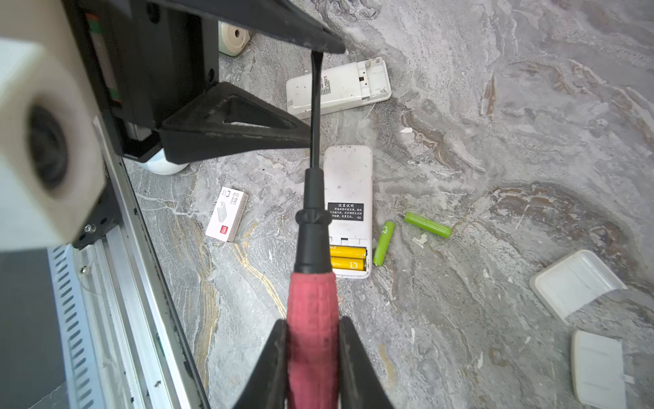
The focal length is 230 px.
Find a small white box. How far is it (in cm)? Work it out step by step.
Position in the image: (232, 199)
Edge pixels: (214, 209), (240, 219)
Size in pixels = √((240 - 214)² + (219 - 209)²) = 28 px
True size ≈ 3.4 cm
Distance = focal length · true size / size in pixels = 230 · 3.4 / 28 = 27.9 cm
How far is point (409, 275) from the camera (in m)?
0.22
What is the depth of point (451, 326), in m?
0.21
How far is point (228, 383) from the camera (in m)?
0.23
